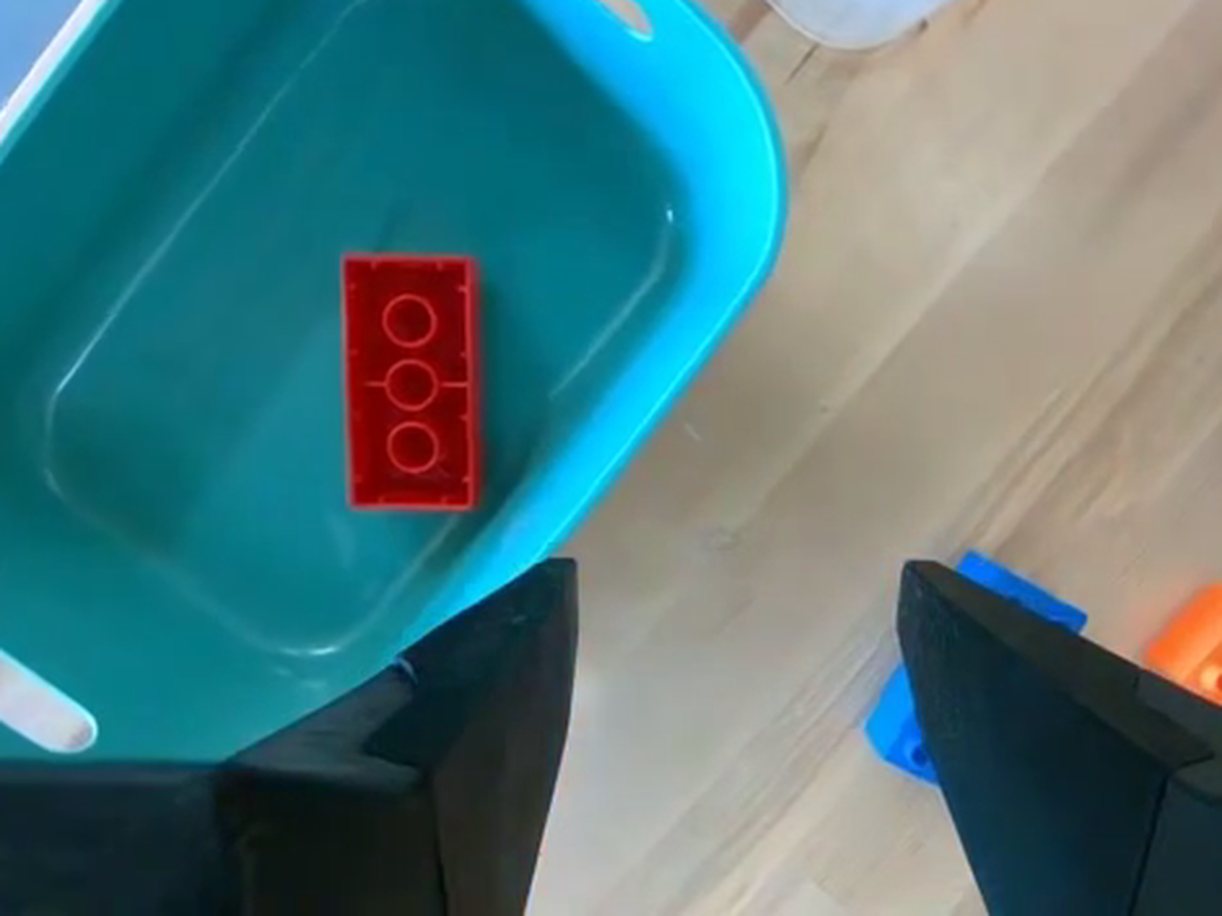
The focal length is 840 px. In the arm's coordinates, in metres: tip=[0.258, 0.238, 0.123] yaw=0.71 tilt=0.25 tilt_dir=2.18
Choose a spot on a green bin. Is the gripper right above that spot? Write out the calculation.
Green bin: at (699, 193)
Where the gripper would land: (704, 476)
Error right in the picture: about -0.002 m
Error up in the picture: about 0.076 m
Picture right, in the arm's axes = (cos(yaw), sin(yaw)) = (cos(0.71), sin(0.71)) = (0.758, 0.652)
Picture up, in the arm's axes = (-sin(yaw), cos(yaw)) = (-0.652, 0.758)
Move = error right * picture right + error up * picture up = -0.002 * (0.758, 0.652) + 0.076 * (-0.652, 0.758) = (-0.051, 0.056) m
Target = tip + move = (0.258, 0.238) + (-0.051, 0.056) = (0.207, 0.294) m
Distance to move = sqrt((-0.051)^2 + 0.056^2) = 0.076 m
Lined up (within 0.02 m)? 0.076 >= 0.02, so no
